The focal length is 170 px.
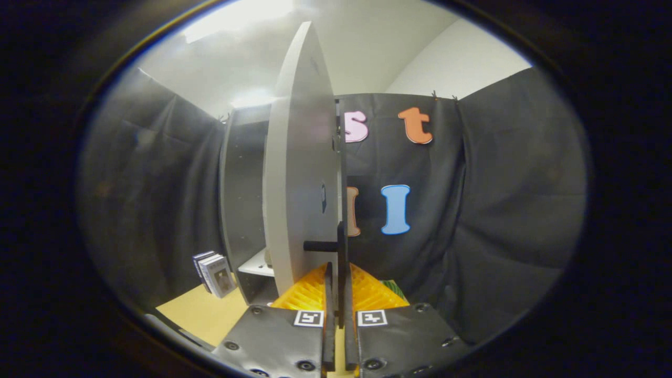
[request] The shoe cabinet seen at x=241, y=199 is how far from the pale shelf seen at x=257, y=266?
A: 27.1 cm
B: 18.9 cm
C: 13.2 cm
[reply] A
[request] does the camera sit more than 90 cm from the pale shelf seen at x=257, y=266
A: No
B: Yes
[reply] A
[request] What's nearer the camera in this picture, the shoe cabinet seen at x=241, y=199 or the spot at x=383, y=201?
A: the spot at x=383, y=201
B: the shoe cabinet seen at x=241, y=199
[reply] B
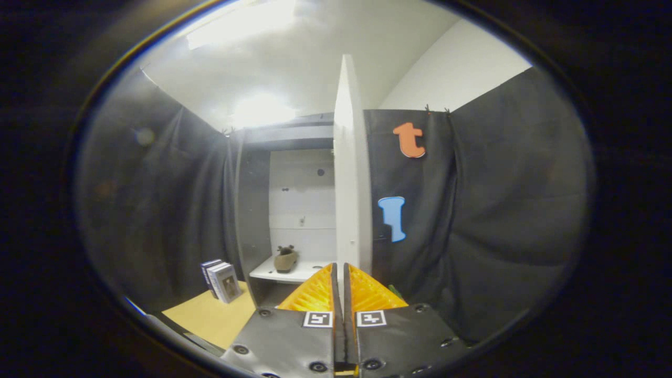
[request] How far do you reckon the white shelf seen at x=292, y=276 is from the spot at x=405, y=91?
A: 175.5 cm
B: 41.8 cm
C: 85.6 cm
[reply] A
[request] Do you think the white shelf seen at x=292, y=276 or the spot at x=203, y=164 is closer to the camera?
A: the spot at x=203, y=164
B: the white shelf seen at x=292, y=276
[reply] B
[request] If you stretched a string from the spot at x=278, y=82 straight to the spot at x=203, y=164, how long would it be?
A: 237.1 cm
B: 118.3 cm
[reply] B
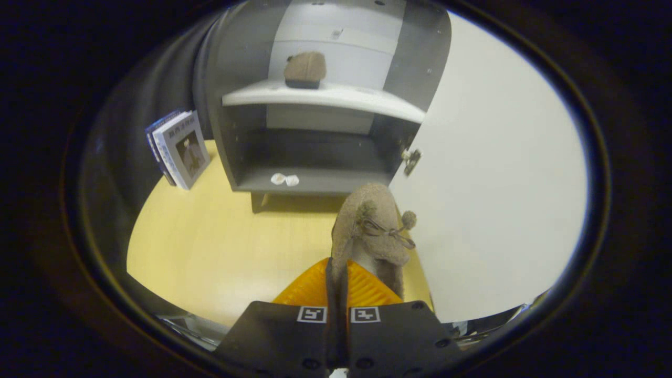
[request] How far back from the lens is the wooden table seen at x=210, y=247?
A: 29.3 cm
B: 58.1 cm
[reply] A
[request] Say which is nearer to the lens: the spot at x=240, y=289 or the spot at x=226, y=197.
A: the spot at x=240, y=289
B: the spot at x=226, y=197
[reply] A
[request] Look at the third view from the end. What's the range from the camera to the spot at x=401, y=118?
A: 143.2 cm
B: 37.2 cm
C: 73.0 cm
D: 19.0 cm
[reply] C
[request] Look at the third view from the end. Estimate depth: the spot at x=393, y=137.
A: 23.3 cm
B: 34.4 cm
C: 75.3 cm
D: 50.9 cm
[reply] C
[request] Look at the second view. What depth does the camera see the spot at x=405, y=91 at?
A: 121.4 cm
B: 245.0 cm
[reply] A
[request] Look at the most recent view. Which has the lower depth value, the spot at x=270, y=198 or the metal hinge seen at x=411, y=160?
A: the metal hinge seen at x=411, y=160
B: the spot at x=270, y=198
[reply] A
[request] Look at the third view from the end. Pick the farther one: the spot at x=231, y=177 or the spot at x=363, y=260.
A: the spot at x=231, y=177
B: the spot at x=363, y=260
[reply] B
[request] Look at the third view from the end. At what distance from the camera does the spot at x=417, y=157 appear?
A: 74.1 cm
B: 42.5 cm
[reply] A
